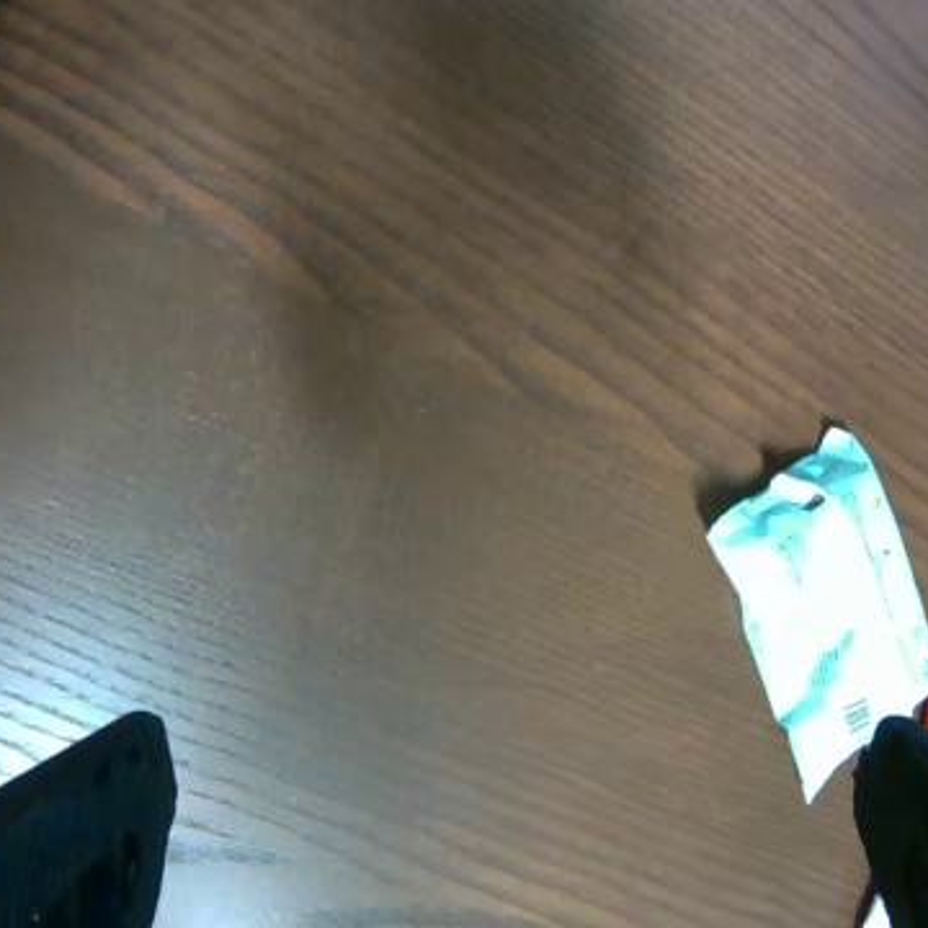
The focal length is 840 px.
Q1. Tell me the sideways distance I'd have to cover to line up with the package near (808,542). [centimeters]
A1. 11.4 centimeters right or so.

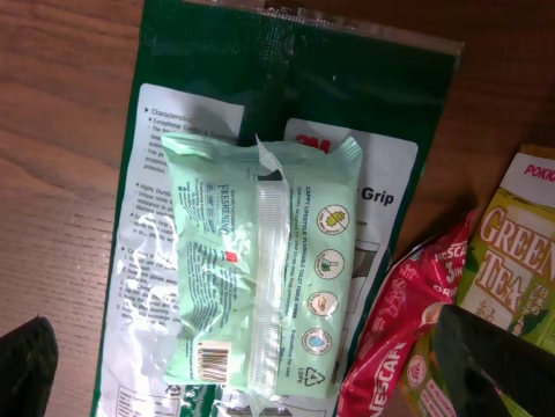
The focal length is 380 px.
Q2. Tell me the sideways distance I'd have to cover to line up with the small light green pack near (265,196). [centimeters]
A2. 1.1 centimeters right or so.

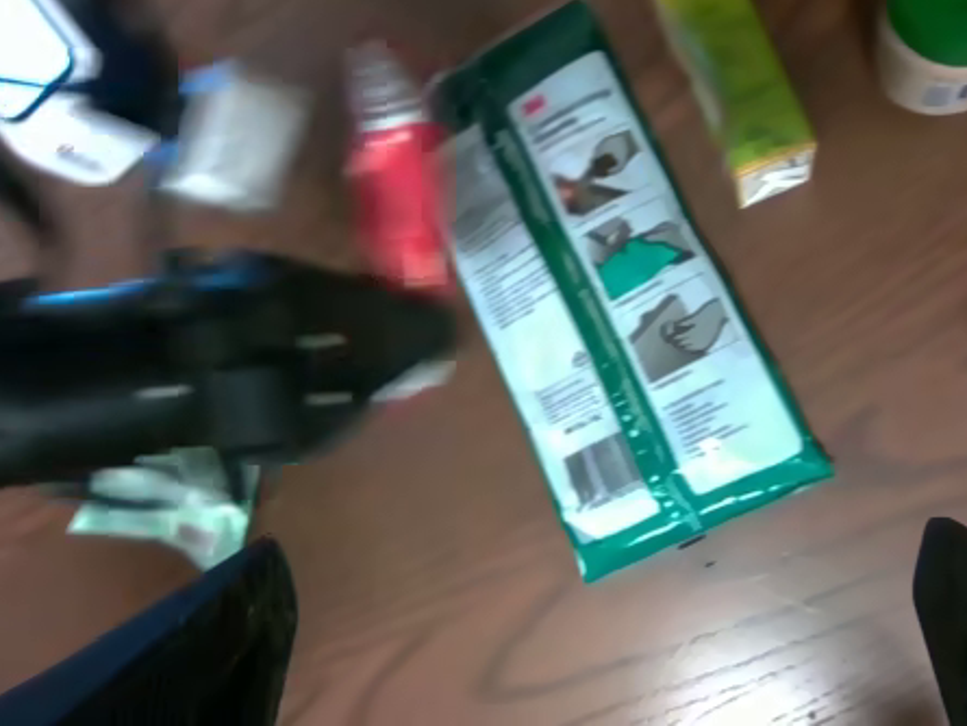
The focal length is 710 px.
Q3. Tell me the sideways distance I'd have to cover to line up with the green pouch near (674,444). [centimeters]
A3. 4.2 centimeters right or so.

